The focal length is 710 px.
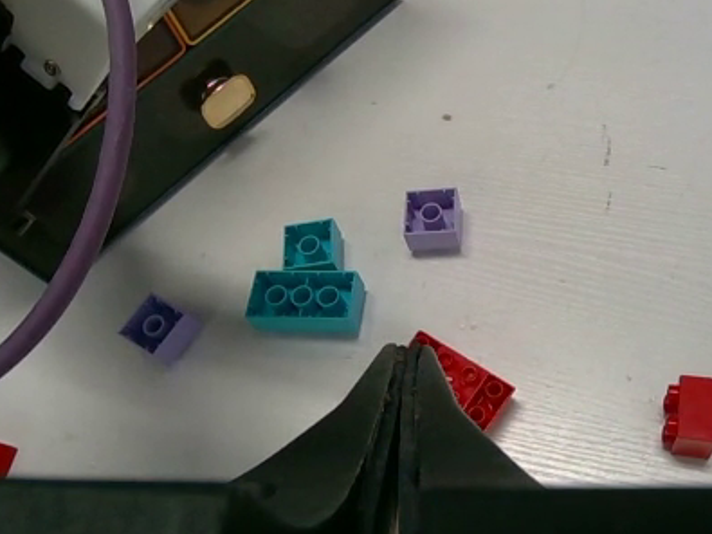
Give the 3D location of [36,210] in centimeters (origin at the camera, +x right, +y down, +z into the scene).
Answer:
(-19.0, -3.4, 44.7)

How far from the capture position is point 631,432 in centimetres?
34.8

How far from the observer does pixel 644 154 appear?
42.7 centimetres

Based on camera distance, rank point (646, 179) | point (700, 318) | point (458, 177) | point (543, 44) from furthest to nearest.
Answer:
point (543, 44) > point (458, 177) > point (646, 179) > point (700, 318)

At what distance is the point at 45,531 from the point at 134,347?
0.442 metres

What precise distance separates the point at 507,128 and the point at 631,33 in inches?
4.60

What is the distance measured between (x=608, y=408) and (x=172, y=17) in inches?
13.18

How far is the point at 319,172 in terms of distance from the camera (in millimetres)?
487

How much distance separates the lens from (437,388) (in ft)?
0.387

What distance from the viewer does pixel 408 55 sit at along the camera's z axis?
52.1cm

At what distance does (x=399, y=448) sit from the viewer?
9.3 centimetres

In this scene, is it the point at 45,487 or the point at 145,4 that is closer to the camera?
the point at 45,487

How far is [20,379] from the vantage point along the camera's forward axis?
46.9cm

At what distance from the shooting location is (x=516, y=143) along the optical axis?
0.456 m

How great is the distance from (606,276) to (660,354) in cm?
5.5

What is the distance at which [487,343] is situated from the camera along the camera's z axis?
0.394 meters

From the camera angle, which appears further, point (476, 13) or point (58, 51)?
point (476, 13)

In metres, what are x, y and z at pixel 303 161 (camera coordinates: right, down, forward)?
(-0.035, -0.072, 0.497)

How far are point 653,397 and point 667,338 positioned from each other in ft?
0.116

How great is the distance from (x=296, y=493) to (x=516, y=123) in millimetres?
423

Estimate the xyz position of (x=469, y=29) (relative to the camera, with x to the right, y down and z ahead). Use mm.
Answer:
(84, -175, 518)

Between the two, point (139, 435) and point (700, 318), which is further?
point (139, 435)

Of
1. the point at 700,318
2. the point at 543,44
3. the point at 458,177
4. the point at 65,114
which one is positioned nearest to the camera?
the point at 65,114
